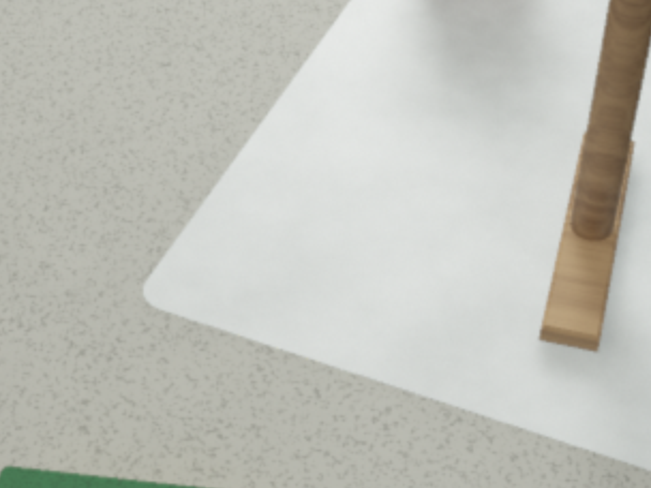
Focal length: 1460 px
[request] Does point <579, 285> appear deeper in the image than point <204, 13>? Return a boolean.
[reply] False
[request] Give the depth of point <407, 1> relative to the camera. (Unit: millimetres)
[reply] 945
[request] I want to know how far point <607, 123> is from the camera. (Unit: millimetres)
[reply] 714
[request] what depth is point <613, 249> at
(Unit: millimetres)
[reply] 765
